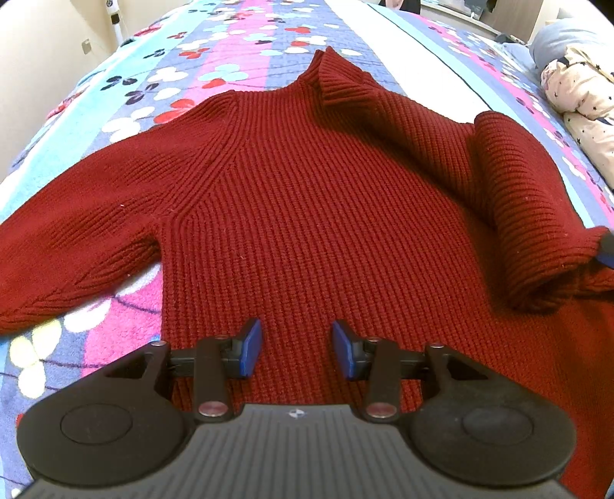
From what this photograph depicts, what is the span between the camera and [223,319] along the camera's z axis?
0.15 metres

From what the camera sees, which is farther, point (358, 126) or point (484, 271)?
point (358, 126)

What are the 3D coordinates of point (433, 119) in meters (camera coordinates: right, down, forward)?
(0.124, -0.126, 0.221)

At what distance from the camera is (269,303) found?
157 mm

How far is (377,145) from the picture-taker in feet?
0.82

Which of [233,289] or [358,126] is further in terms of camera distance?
[358,126]

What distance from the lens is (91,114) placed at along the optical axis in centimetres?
29.2

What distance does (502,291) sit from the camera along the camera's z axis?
0.546 ft

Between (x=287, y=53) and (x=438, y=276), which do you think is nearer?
(x=438, y=276)

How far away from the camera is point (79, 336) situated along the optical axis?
5.95 inches

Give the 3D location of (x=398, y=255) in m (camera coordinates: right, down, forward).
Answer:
(0.064, -0.001, 0.176)

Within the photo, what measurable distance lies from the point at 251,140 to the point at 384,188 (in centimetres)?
12.1

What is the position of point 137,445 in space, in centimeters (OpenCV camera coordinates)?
(-3.3, 3.9, 4.2)

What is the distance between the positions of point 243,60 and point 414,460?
507mm

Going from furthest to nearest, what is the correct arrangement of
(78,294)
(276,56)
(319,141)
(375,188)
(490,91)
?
1. (490,91)
2. (276,56)
3. (319,141)
4. (375,188)
5. (78,294)

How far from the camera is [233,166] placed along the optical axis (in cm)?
21.8

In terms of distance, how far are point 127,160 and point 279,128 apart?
0.14 m

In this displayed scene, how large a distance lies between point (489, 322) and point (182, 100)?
0.40 m

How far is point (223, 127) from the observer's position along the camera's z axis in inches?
9.68

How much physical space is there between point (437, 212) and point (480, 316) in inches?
3.43

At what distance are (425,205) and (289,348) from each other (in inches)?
5.94

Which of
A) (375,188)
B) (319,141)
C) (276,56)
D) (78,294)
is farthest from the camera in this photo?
(276,56)

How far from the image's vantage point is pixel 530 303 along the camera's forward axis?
0.15m
